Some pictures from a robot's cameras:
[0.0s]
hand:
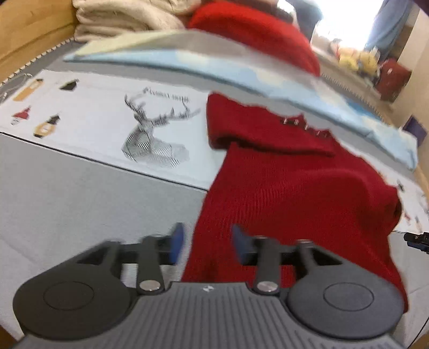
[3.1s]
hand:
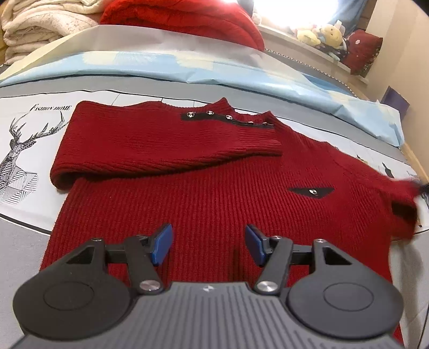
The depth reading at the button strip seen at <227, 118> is 34.9 cm.
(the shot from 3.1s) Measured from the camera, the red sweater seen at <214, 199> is 23.1 cm away.
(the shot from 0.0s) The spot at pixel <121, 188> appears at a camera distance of 30.5 cm.
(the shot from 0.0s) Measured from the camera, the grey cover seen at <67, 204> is 26.1 cm away.
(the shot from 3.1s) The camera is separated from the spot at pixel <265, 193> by 23.9 cm.
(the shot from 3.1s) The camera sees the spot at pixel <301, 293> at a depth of 5.4 cm.
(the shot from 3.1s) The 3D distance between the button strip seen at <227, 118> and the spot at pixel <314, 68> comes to 114.2 cm.
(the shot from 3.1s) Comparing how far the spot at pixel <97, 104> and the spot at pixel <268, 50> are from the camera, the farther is the spot at pixel <268, 50>.
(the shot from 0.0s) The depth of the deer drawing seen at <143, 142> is 37.4 cm.
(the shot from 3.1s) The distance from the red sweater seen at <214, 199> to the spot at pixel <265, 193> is 6.3 cm.
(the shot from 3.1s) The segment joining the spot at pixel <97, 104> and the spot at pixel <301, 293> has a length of 36.6 cm.
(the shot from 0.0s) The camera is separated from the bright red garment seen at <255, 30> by 58.2 cm.
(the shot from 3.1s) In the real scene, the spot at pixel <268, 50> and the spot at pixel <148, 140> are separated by 109.5 cm, point to point.
